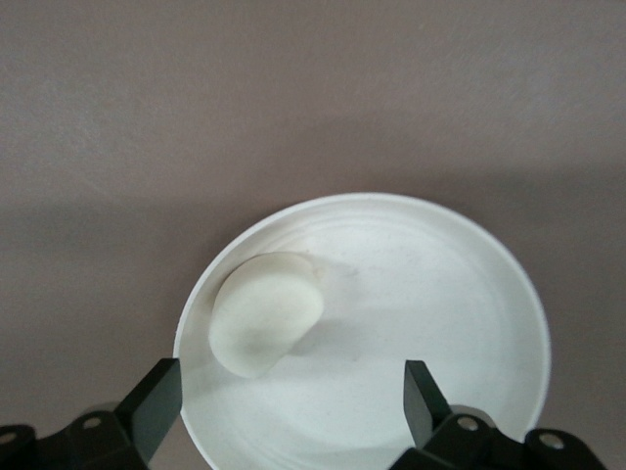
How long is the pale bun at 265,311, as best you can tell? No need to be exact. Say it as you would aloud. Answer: Seventy-three millimetres
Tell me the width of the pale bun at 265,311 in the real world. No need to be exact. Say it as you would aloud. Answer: Fifty millimetres
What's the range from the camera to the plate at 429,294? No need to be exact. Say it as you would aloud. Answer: Two hundred thirteen millimetres
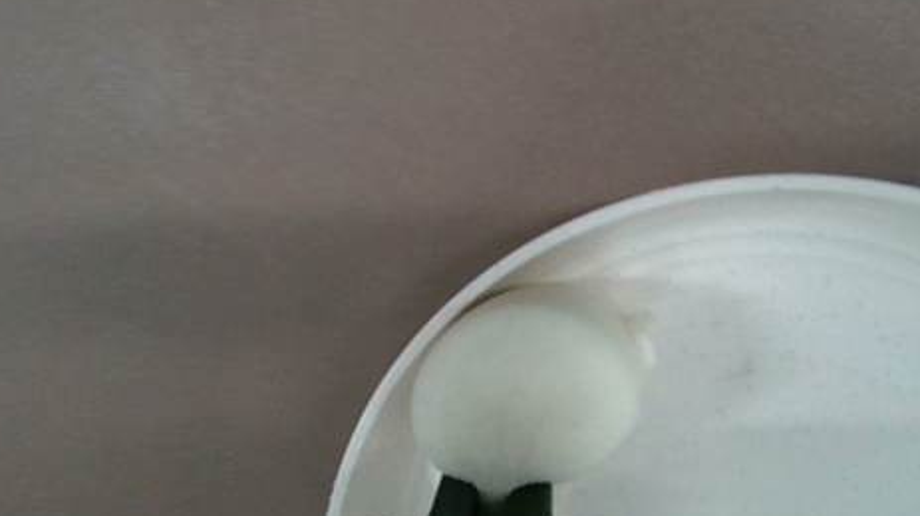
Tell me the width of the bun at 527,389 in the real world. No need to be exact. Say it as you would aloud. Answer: Thirty-nine millimetres
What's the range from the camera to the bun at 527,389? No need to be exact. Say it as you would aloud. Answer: One hundred forty-four millimetres
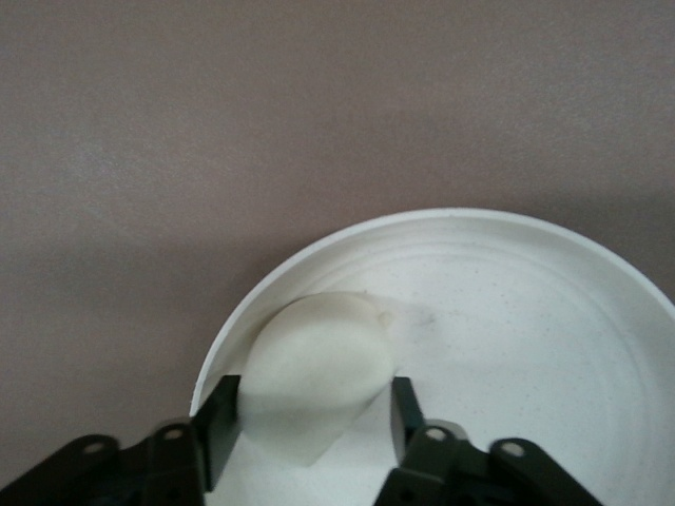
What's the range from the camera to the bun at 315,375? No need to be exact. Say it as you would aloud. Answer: One hundred thirty-nine millimetres
